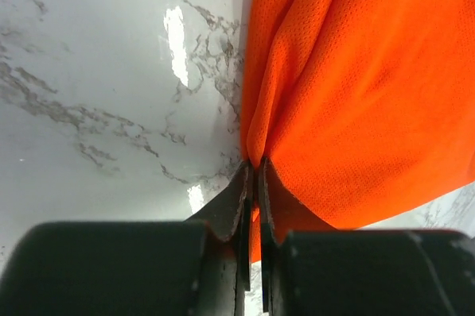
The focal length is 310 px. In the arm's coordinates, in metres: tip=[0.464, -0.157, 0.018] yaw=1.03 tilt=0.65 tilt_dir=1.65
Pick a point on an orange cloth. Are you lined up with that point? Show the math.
Orange cloth: at (377, 67)
Spot straight below the gripper: (249, 159)
Error right in the picture: about 0.063 m
Error up in the picture: about 0.040 m
Picture right, in the arm's axes = (cos(yaw), sin(yaw)) = (cos(1.03), sin(1.03)) = (0.515, 0.857)
Picture up, in the arm's axes = (-sin(yaw), cos(yaw)) = (-0.857, 0.515)
Move = error right * picture right + error up * picture up = 0.063 * (0.515, 0.857) + 0.040 * (-0.857, 0.515) = (-0.002, 0.075) m
New position = tip + move = (0.464, -0.157) + (-0.002, 0.075) = (0.462, -0.082) m
Length of the move = sqrt((-0.002)^2 + 0.075^2) = 0.075 m
Lined up (within 0.02 m)? 0.075 >= 0.02, so no
